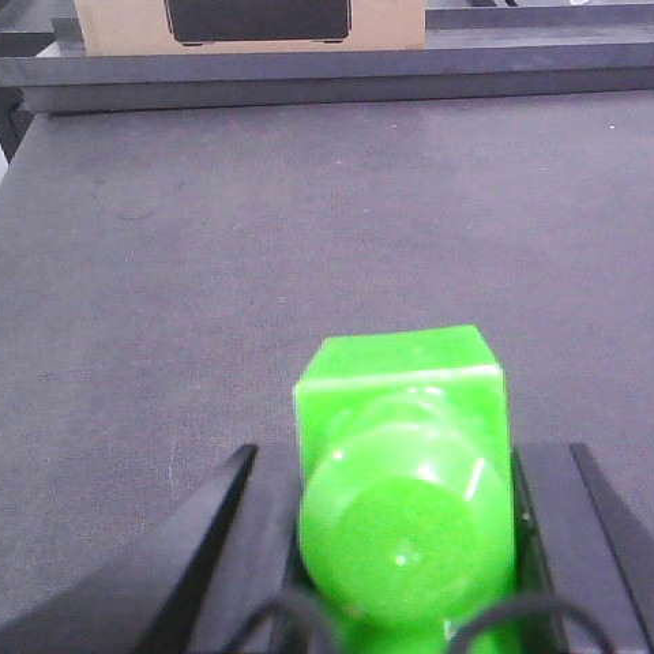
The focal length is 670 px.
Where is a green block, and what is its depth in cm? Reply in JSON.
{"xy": [398, 395], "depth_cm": 10.4}
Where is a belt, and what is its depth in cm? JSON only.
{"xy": [527, 232], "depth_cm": 77.5}
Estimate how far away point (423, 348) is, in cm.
11.9
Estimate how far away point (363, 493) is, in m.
0.091
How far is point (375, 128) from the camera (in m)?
0.948
